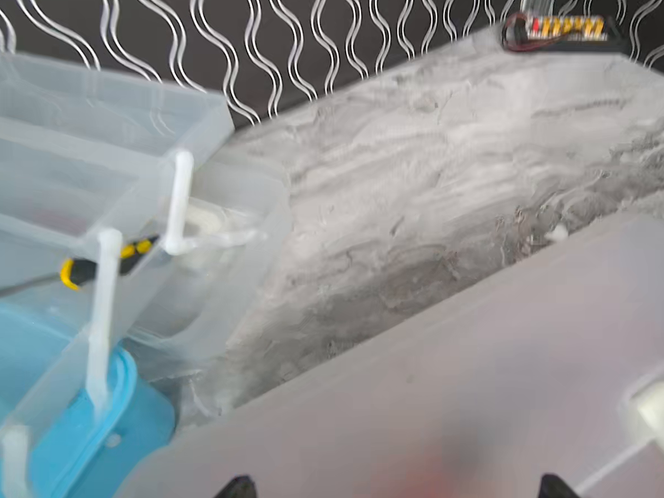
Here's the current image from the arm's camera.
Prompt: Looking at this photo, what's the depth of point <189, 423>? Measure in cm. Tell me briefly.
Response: The range from the camera to point <189, 423> is 27.9 centimetres.

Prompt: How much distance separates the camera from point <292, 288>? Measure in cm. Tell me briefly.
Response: The distance from the camera to point <292, 288> is 32.4 centimetres.

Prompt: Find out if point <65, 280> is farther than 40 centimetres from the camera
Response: No

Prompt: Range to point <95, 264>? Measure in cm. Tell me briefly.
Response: Point <95, 264> has a depth from the camera of 24.2 centimetres.

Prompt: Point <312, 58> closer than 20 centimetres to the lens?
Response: No

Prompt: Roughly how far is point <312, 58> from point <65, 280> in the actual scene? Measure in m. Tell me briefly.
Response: distance from point <312, 58> to point <65, 280> is roughly 0.368 metres

